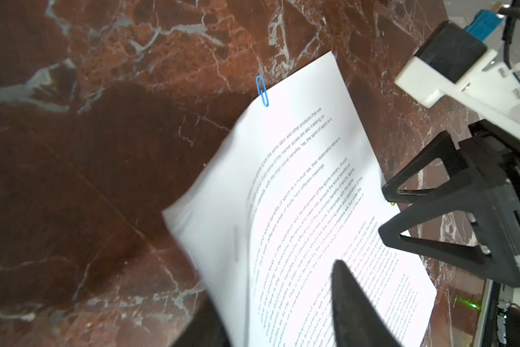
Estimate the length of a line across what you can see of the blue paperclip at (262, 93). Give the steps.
Physical size ≈ 2.2 cm
Edge pixels: (259, 75), (266, 107)
Size in the image = √((266 − 259)² + (107 − 75)²) = 33 px
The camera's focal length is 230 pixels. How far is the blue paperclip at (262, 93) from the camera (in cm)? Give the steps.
Distance = focal length × physical size ÷ size in the image = 230 × 2.2 ÷ 33 = 15.3 cm
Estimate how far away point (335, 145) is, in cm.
20.3
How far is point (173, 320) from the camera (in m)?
0.118
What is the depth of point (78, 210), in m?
0.102
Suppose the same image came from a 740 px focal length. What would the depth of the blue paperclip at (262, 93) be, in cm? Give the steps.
Distance = focal length × physical size ÷ size in the image = 740 × 2.2 ÷ 33 = 49.3 cm
